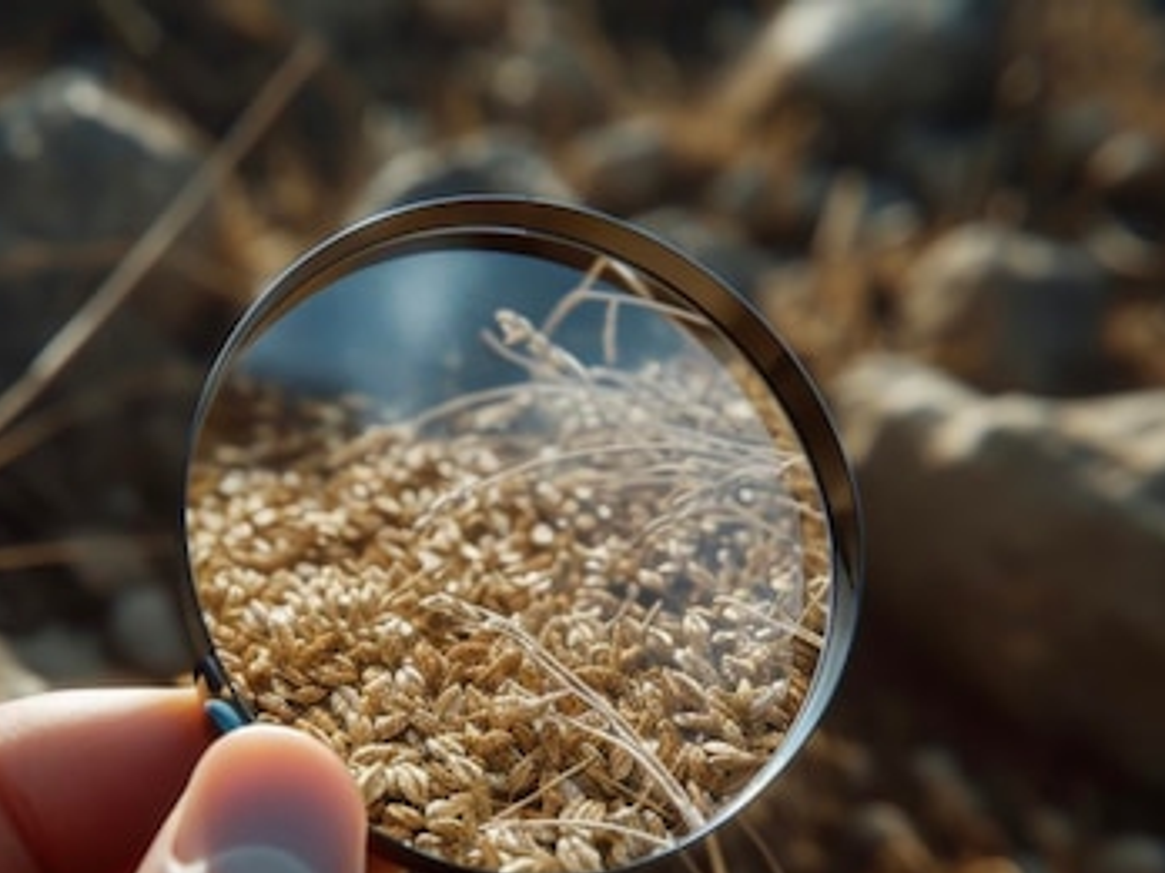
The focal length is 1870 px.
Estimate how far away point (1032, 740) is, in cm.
29.4
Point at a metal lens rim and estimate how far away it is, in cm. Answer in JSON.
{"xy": [574, 252], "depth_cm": 20.7}
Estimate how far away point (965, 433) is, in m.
0.290
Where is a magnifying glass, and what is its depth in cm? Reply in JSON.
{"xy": [520, 533], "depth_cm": 19.9}
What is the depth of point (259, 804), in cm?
16.8
